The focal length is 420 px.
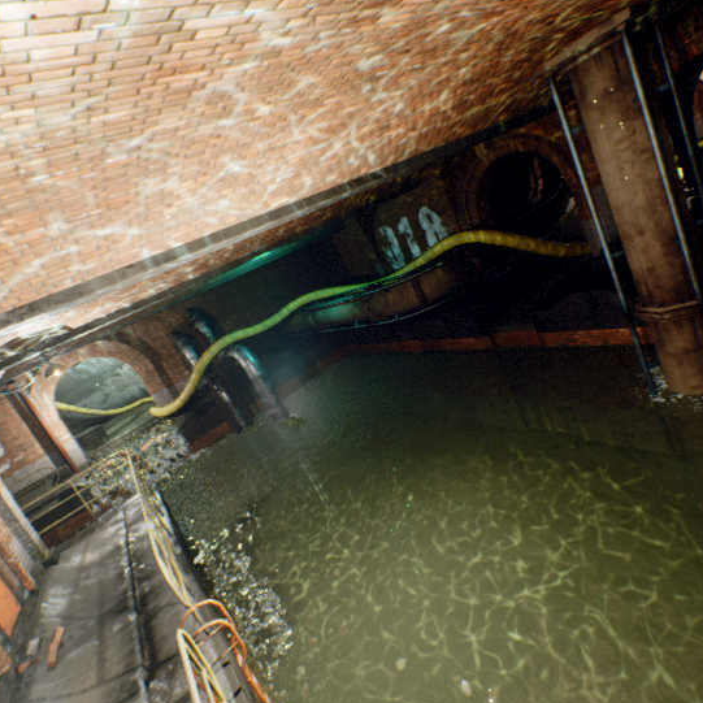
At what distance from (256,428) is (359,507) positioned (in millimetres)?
5102

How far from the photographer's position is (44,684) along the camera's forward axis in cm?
552

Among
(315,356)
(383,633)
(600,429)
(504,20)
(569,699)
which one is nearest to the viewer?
(504,20)

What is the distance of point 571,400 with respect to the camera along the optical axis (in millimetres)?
11608

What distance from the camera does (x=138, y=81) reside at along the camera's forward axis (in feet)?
6.48

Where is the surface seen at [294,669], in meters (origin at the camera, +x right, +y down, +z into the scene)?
(-1.31, 7.40, 10.08)

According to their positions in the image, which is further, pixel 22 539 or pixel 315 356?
pixel 315 356

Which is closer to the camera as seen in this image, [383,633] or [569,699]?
[569,699]

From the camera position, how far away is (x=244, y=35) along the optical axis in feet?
6.24

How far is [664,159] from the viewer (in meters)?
5.94

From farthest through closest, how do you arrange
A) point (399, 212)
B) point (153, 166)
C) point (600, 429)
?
point (399, 212) → point (600, 429) → point (153, 166)

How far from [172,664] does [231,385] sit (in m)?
11.9

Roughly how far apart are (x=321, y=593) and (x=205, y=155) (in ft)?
41.3

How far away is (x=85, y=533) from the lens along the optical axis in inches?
426

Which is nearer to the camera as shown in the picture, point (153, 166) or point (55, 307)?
point (153, 166)

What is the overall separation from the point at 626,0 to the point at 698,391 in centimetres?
598

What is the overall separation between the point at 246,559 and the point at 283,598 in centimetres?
357

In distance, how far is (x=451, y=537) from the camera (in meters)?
12.5

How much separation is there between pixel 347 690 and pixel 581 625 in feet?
16.7

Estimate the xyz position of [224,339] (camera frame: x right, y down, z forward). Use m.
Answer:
(-4.98, -0.49, 16.47)

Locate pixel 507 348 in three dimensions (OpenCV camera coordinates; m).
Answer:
(4.72, -0.10, 12.43)

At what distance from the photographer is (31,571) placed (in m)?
8.17

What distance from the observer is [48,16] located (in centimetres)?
125
